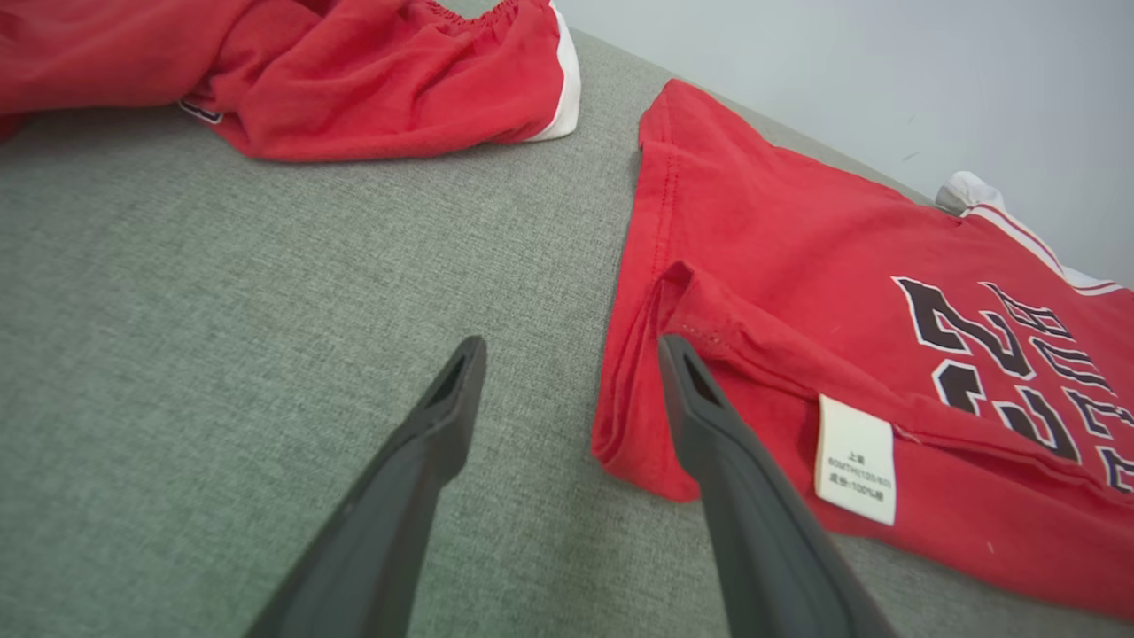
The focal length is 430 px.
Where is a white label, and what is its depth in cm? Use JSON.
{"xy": [854, 461], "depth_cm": 11.8}
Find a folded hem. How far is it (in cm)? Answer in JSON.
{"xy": [674, 309], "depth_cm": 12.2}
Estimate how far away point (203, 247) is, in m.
0.120
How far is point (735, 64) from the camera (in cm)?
48.3
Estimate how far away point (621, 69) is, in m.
0.283
